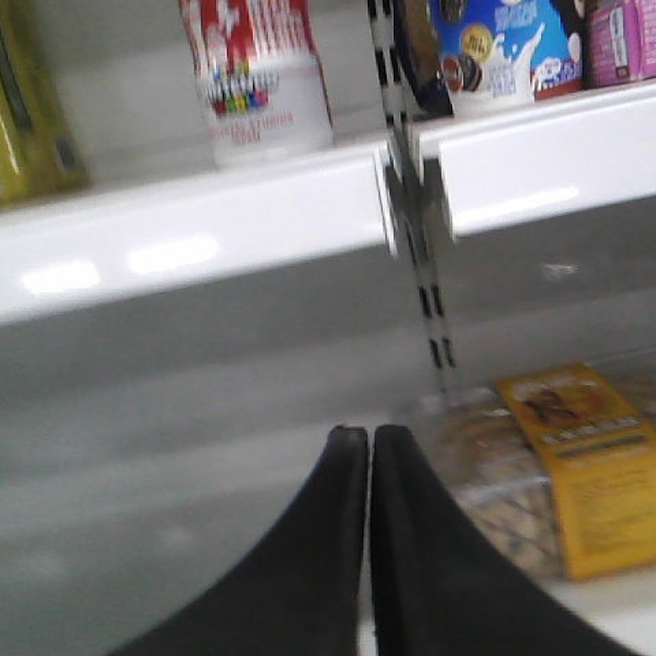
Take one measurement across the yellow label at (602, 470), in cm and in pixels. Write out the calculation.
Actual size: about 16.1 cm
Endpoints: (562, 366), (639, 565)
Size in the image = sqrt((639 - 562)^2 + (565 - 366)^2) = 213 px
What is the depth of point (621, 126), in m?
0.203
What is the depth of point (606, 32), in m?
0.322
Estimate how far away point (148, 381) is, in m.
0.644
